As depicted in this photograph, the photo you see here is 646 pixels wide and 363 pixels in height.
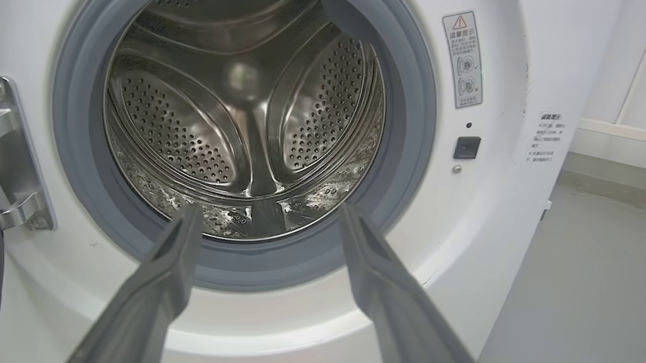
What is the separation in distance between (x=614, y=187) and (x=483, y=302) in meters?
1.382

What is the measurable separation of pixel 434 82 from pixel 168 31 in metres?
0.504

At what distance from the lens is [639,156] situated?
161.5 centimetres

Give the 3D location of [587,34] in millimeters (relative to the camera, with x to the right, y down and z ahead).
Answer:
(219, -123, 312)

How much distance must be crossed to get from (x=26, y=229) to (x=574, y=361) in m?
0.949

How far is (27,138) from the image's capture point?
0.262m

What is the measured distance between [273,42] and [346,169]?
0.284 m

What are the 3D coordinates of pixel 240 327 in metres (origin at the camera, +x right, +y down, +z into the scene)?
(-0.100, 0.178, 0.407)

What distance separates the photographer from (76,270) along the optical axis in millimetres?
328

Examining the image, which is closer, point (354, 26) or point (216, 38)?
point (354, 26)

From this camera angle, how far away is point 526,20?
0.973 ft

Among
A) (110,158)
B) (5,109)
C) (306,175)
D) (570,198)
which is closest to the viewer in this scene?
(5,109)

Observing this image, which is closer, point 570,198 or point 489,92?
point 489,92

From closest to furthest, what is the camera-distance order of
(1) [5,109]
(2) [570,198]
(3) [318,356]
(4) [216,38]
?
(1) [5,109] → (3) [318,356] → (4) [216,38] → (2) [570,198]

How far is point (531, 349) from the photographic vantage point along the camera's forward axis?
0.746m

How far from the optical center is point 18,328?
0.319 m

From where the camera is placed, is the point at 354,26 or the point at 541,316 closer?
the point at 354,26

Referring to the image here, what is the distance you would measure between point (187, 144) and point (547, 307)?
909 millimetres

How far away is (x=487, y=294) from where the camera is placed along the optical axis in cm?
43.3

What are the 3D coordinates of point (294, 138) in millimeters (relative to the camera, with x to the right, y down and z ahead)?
(-63, -92, 747)

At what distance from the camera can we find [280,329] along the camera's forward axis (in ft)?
1.373

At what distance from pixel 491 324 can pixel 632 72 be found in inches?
59.73

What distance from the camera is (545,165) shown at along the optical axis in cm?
36.6
